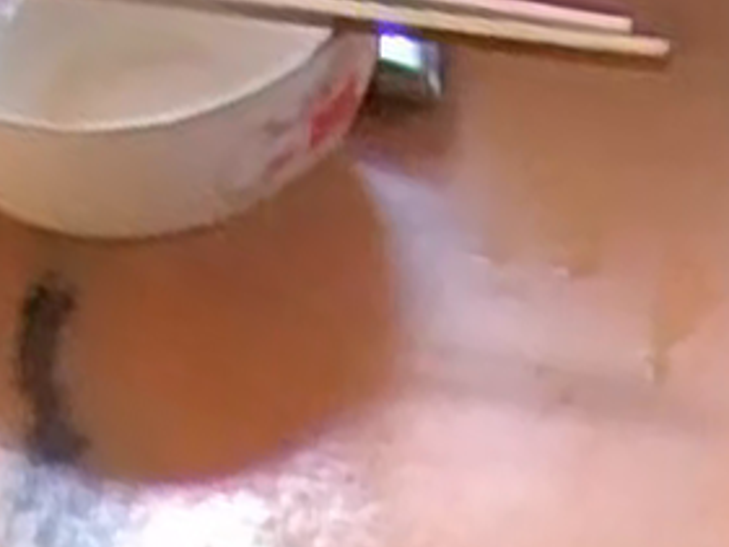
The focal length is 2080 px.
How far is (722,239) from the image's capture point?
0.501 meters

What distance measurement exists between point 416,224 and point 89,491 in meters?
0.104

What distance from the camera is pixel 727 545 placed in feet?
1.524

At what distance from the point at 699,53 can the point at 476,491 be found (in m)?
0.140

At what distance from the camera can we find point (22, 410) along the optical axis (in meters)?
0.489

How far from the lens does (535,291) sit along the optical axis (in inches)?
19.83

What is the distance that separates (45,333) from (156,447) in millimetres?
37

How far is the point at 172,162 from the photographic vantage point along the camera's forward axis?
0.468 m

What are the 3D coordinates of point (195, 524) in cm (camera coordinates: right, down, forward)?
(-3.7, 5.6, 47.2)

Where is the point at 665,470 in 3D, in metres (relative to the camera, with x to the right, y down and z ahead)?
(0.069, 0.045, 0.475)

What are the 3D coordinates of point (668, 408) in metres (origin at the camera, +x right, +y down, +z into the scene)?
(0.071, 0.032, 0.485)

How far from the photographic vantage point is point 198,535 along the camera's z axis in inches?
18.50

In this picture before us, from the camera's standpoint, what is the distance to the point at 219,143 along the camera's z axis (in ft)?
1.517

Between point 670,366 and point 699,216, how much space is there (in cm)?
3.9

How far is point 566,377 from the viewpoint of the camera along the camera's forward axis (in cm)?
49.1

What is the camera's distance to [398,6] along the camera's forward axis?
0.459 m
